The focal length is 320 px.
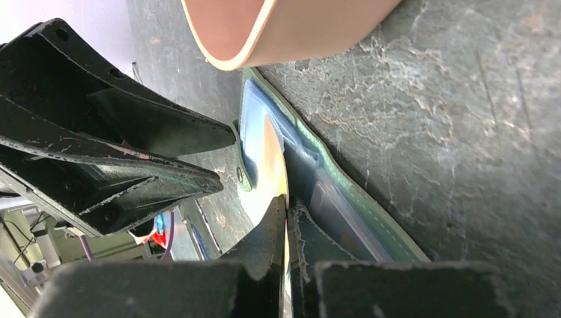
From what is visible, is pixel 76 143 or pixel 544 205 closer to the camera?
pixel 544 205

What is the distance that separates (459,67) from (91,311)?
84 millimetres

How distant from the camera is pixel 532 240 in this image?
6.9cm

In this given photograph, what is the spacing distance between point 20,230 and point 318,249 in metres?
0.971

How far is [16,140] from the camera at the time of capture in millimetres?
148

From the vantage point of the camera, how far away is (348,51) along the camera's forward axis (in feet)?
0.356

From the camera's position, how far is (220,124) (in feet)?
0.680

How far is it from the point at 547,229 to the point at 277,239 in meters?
0.064

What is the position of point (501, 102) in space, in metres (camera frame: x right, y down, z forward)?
(0.049, -0.012, 0.069)

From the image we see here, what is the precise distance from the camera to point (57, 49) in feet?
0.599

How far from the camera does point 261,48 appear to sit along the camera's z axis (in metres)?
0.075

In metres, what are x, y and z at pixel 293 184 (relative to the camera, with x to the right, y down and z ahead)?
(0.006, 0.012, 0.153)

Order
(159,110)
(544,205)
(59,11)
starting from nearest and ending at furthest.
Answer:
(544,205)
(159,110)
(59,11)

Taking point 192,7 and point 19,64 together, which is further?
point 19,64

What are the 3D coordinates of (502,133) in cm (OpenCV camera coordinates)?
(5.0, -0.6, 7.0)

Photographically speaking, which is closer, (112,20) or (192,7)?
(192,7)

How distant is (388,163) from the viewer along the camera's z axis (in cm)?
10.4

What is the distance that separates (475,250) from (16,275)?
0.948 metres

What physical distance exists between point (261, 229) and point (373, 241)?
0.133 feet

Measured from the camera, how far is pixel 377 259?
0.362 ft

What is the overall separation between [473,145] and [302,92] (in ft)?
0.254

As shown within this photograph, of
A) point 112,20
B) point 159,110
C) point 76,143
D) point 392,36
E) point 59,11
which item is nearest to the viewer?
point 392,36

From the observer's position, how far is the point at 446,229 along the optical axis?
0.292ft
